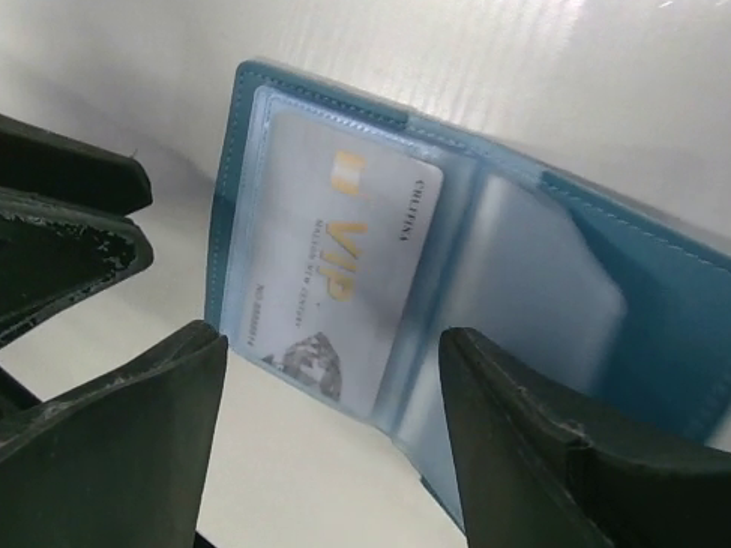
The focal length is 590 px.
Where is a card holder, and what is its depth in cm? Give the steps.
Pixel: (376, 227)
Edges: (213, 212), (707, 436)
Apparent size = sqrt((707 - 213)^2 + (436 - 212)^2) = 542 px
Physical size: about 15.9 cm
Distance from the camera = focal length * physical size / apparent size = 590 * 15.9 / 542 = 17.3 cm
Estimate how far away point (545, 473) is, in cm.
7.5
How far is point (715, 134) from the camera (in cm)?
13.0
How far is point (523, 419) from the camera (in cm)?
8.5
